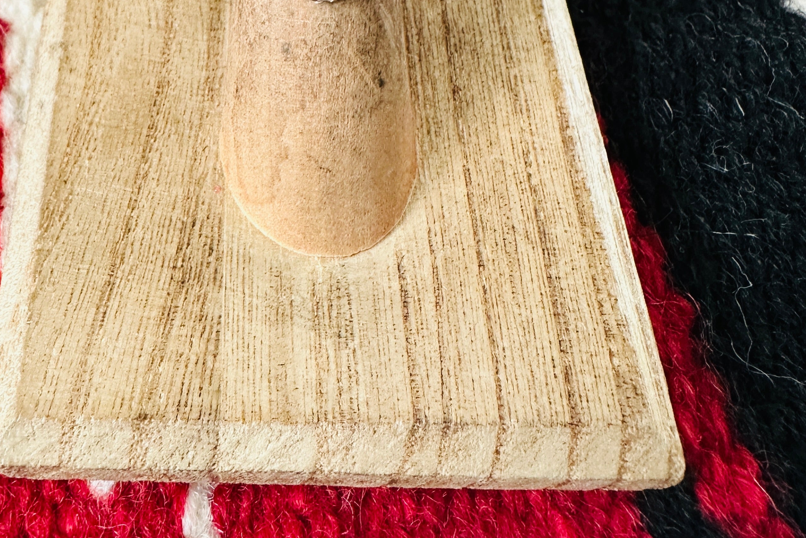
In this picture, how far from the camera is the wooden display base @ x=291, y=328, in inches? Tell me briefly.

The distance between the lens and the wooden display base @ x=291, y=328 is 8.8 in.

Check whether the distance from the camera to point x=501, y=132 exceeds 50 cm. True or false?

False.

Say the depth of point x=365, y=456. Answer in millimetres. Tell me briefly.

The camera sees point x=365, y=456 at a depth of 216 mm.

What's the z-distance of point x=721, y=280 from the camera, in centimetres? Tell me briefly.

Point x=721, y=280 is at a depth of 25.8 cm.

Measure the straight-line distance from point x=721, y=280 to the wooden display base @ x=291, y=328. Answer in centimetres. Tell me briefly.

The straight-line distance between point x=721, y=280 and the wooden display base @ x=291, y=328 is 7.2 cm.

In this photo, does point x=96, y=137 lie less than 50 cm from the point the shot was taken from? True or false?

True.

